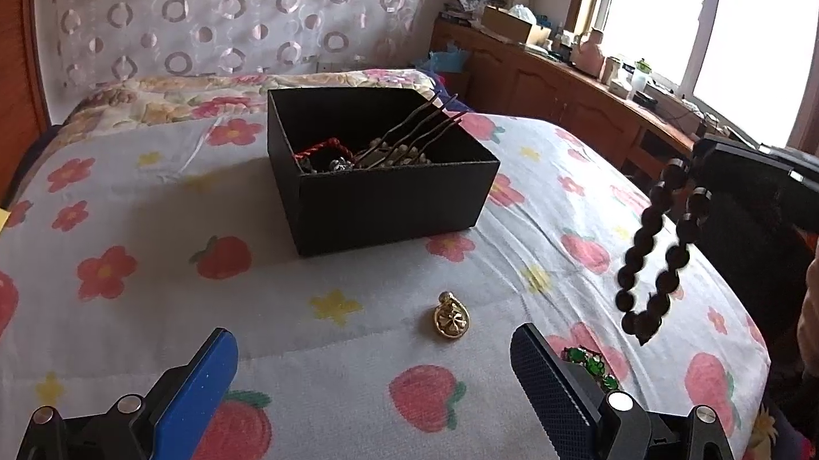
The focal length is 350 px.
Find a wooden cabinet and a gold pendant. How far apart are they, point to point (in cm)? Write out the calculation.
Wooden cabinet: at (576, 100), depth: about 125.7 cm
Gold pendant: at (451, 319), depth: about 17.6 cm
Offset in the image plane: about 102.6 cm
Depth offset = 125.7 - 17.6 = 108.1 cm
Distance = sqrt(offset in the image plane^2 + depth offset^2) = sqrt(102.6^2 + 108.1^2) = 149.0 cm
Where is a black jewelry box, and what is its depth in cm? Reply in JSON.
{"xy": [382, 175], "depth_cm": 18.0}
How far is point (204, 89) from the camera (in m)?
1.06
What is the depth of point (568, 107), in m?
1.30
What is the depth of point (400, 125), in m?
0.29
